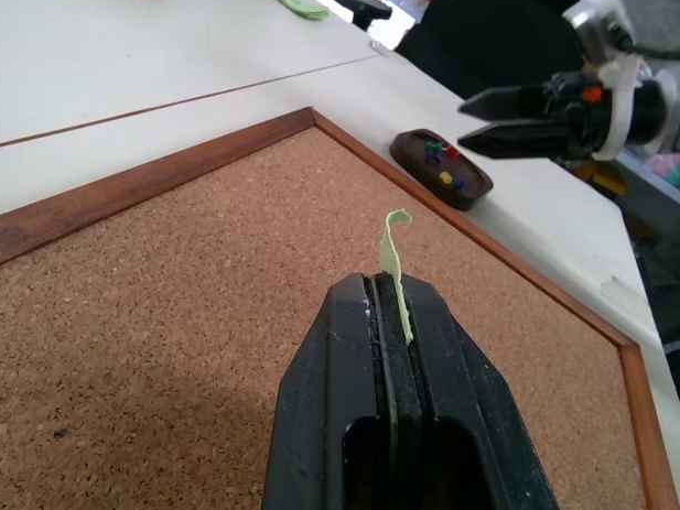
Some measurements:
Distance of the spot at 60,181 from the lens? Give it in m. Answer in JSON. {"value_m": 0.185}
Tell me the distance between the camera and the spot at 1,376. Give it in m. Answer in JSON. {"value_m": 0.116}
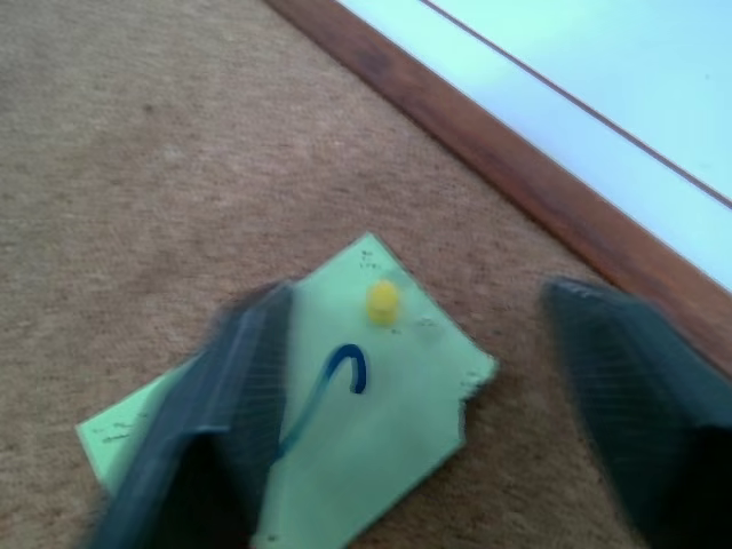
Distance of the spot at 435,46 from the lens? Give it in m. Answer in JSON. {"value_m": 0.162}
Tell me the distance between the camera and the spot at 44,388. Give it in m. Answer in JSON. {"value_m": 0.102}
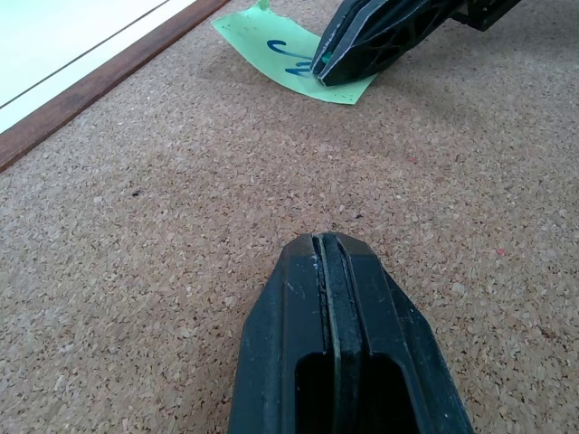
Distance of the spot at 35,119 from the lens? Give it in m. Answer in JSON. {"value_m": 0.156}
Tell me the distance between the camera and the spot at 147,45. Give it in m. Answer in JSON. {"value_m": 0.196}
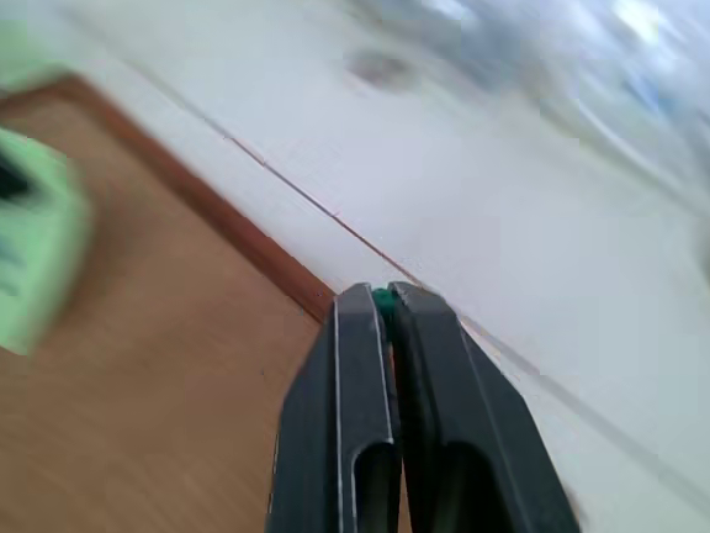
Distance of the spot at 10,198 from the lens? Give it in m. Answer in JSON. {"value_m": 0.178}
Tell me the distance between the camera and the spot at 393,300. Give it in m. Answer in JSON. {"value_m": 0.087}
